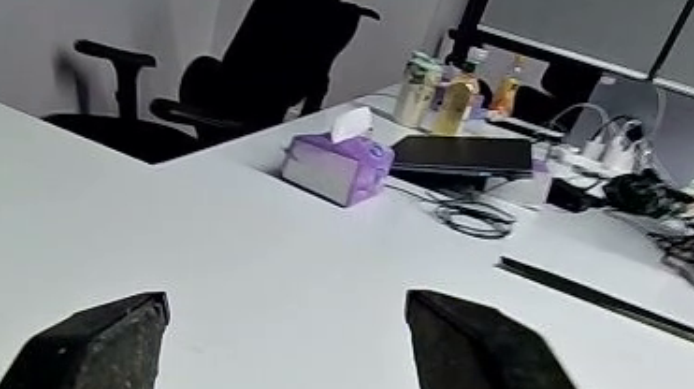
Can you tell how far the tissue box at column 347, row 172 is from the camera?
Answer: From the lens, the tissue box at column 347, row 172 is about 628 millimetres away.
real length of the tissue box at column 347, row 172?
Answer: The physical length of the tissue box at column 347, row 172 comes to roughly 122 millimetres.
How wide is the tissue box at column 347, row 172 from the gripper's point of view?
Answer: Side to side, the width of the tissue box at column 347, row 172 is about 68 millimetres.
